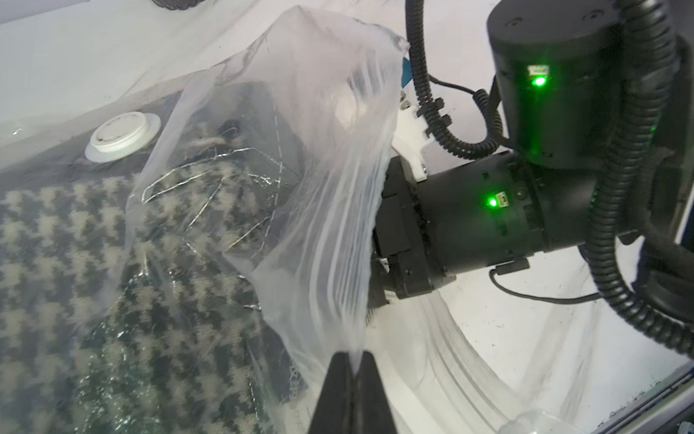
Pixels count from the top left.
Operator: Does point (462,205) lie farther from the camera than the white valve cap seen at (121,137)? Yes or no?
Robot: no
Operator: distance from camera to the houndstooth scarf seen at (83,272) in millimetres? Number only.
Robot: 235
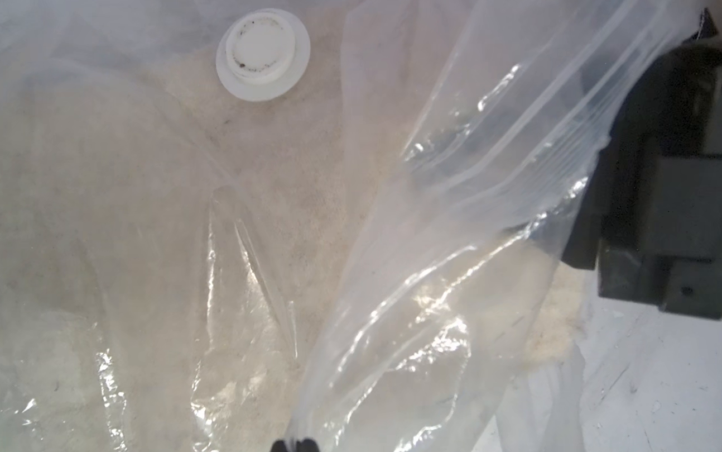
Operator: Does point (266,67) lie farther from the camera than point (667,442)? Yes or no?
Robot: no
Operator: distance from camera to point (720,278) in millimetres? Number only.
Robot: 131
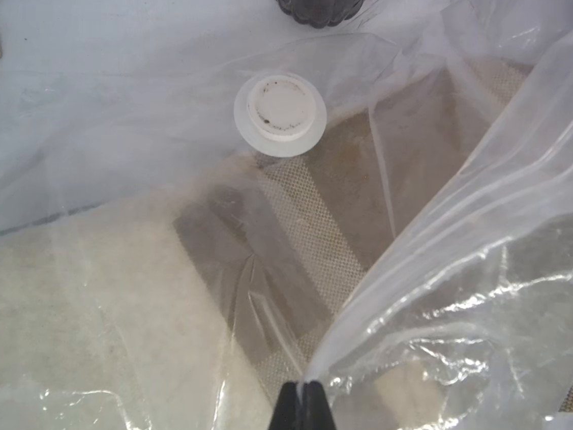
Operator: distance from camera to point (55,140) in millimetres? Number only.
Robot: 295
